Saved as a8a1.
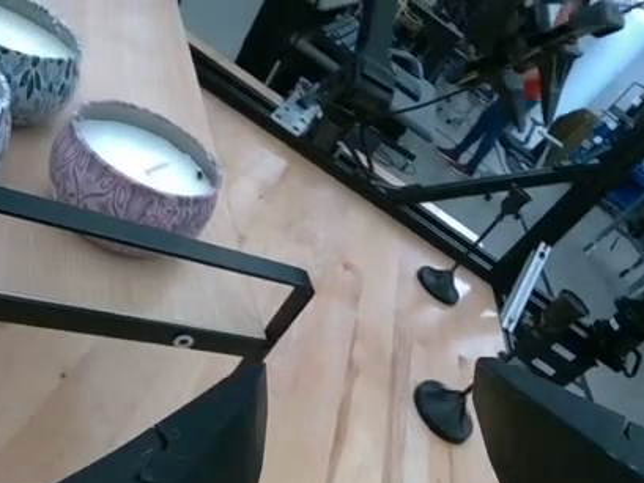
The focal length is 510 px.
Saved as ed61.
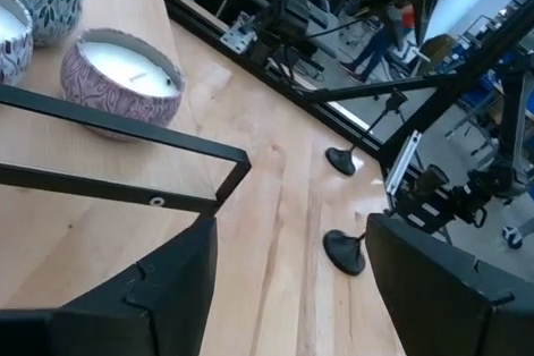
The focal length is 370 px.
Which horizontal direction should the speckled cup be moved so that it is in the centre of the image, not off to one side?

right

